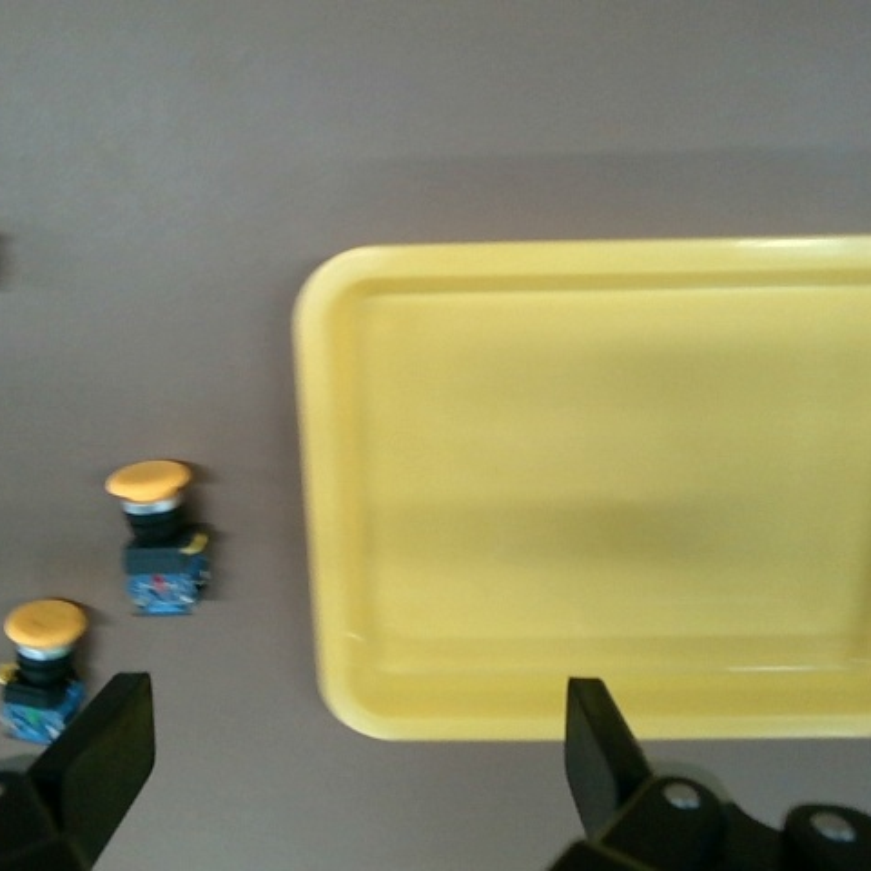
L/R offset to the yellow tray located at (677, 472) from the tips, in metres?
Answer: 0.150 m right
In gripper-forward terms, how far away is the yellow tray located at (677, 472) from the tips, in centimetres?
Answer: 20.4 cm
